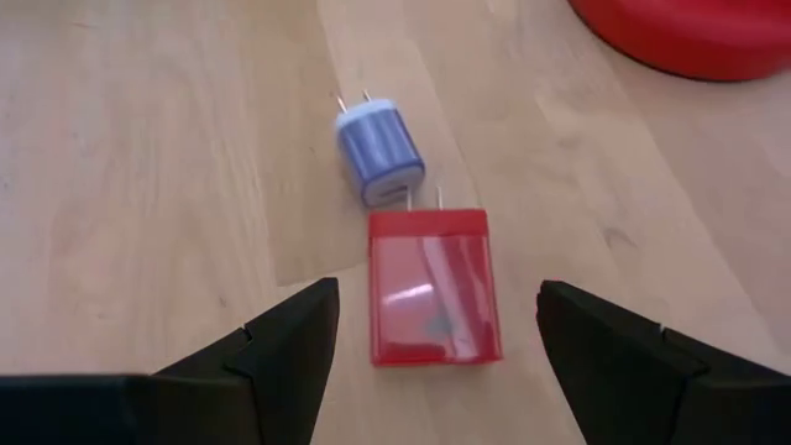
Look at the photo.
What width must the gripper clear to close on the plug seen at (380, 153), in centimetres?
2.9
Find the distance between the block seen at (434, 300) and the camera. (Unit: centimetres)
13.3
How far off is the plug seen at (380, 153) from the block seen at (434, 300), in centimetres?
6.1
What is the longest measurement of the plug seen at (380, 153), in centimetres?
4.4
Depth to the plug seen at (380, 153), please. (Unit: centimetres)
15.6
